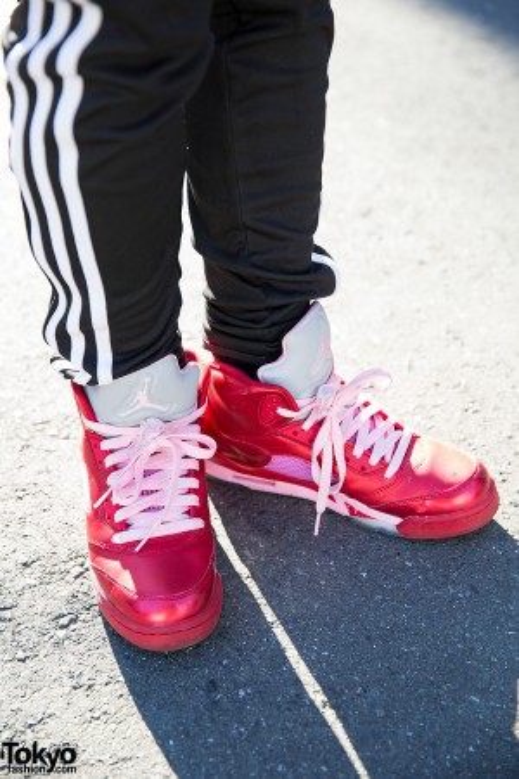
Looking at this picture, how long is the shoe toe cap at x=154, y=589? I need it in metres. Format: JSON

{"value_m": 0.09}

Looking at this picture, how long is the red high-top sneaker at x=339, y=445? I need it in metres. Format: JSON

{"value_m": 0.27}

